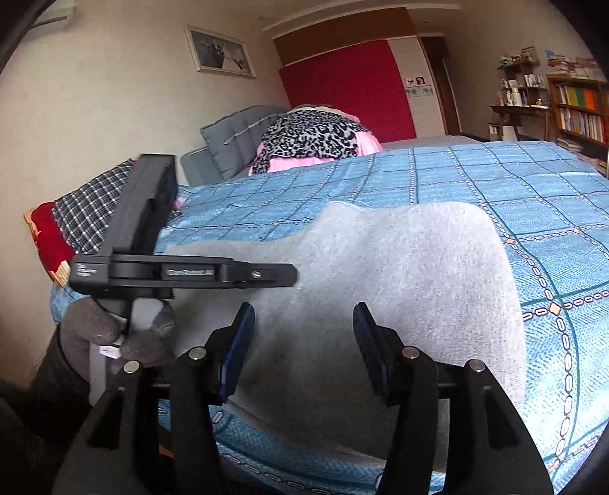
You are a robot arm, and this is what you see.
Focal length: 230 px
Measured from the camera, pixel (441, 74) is 135.8 in away.
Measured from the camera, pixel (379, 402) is 4.0 in away.
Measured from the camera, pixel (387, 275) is 7.2 in away.
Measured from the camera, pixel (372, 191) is 19.2 in away.
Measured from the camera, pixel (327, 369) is 5.2 in away.
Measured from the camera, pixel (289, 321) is 6.9 in away.
